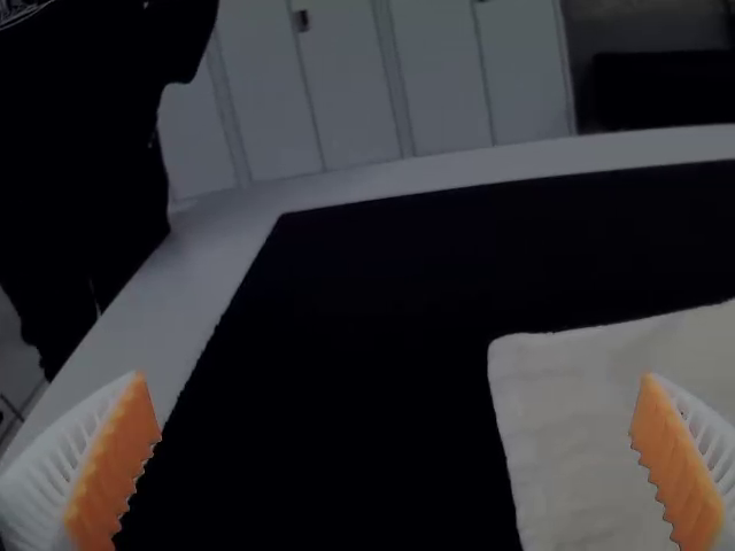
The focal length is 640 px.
What's nearer the camera in this picture, the surface at (624, 171) or the surface at (512, 108)? The surface at (624, 171)
how far away is the surface at (208, 185) from the surface at (593, 48)
Measure in metres. About 2.70 metres
Length of the straight line joining the surface at (586, 483) and the surface at (498, 124) in metres? About 3.43 metres
